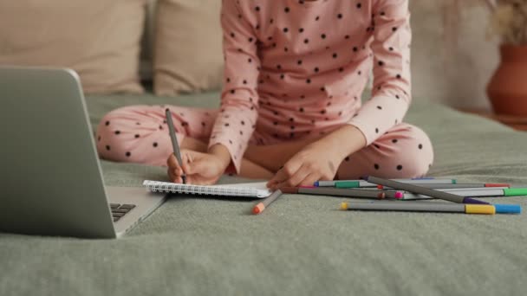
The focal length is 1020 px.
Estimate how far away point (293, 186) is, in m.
1.17
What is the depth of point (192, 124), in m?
1.49
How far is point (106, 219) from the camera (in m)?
0.96
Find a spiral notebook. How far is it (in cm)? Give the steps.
Location: (211, 189)
Edges: (143, 185), (271, 192)
Span in pixels = sqrt((271 - 143)^2 + (192 - 185)^2) = 128 px
True span: about 14.1 cm
Distance = focal length * true span / span in pixels = 1020 * 14.1 / 128 = 112.4 cm
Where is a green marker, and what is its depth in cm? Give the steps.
Location: (367, 183)
Edges: (315, 183), (456, 180)
Span in pixels = sqrt((456 - 315)^2 + (183 - 180)^2) = 141 px
True span: about 16.1 cm
Distance = focal length * true span / span in pixels = 1020 * 16.1 / 141 = 116.5 cm
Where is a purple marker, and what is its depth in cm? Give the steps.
Location: (424, 190)
Edges: (367, 178), (488, 203)
Span in pixels = sqrt((488 - 367)^2 + (203 - 178)^2) = 124 px
True span: about 13.2 cm
Distance = focal length * true span / span in pixels = 1020 * 13.2 / 124 = 108.6 cm
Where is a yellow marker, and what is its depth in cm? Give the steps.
Location: (420, 208)
Edges: (341, 204), (495, 209)
Span in pixels = sqrt((495 - 341)^2 + (209 - 204)^2) = 154 px
True span: about 16.0 cm
Distance = focal length * true span / span in pixels = 1020 * 16.0 / 154 = 106.0 cm
